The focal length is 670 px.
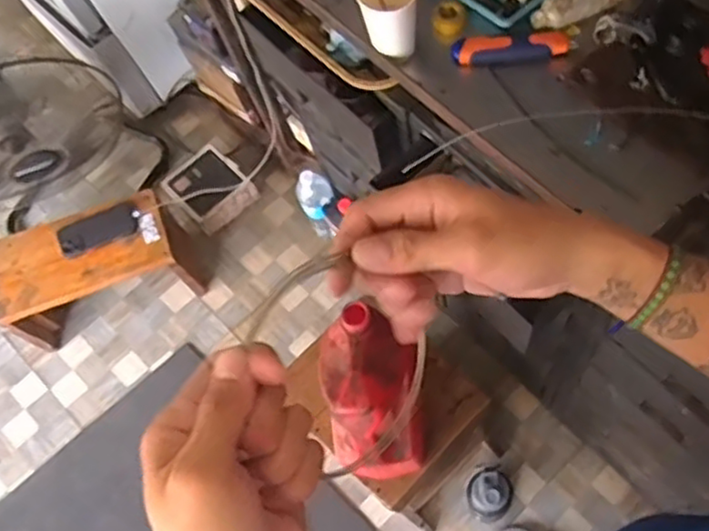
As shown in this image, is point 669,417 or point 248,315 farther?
point 248,315

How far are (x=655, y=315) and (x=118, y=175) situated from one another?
71.36 inches

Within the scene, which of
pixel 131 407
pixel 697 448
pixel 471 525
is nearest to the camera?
pixel 697 448

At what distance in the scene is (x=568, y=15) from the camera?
834mm

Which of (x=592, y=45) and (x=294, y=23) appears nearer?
(x=592, y=45)

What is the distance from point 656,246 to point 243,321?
1.459m

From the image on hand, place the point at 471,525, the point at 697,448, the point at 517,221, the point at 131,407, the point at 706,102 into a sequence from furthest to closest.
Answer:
the point at 131,407 → the point at 471,525 → the point at 697,448 → the point at 706,102 → the point at 517,221

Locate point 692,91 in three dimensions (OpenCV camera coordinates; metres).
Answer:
(0.408, -0.211, 0.782)

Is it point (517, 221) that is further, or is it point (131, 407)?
point (131, 407)

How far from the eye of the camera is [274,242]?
180.9 centimetres

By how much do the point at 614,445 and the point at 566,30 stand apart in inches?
33.32

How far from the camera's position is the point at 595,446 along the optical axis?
1417mm

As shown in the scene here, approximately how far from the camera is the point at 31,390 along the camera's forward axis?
1.764m

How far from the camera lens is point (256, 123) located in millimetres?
1914

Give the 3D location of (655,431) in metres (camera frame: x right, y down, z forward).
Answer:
(0.519, 0.286, 1.080)

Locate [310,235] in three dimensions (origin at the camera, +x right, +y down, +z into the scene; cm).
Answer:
(-10.7, -7.3, 181.8)

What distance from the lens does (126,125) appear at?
1976 millimetres

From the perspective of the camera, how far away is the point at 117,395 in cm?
174.7

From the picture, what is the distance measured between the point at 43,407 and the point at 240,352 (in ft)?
5.205

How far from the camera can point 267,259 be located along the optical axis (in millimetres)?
1810

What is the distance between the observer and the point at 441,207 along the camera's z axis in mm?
377

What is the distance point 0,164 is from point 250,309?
0.614 m

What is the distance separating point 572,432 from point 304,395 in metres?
0.658
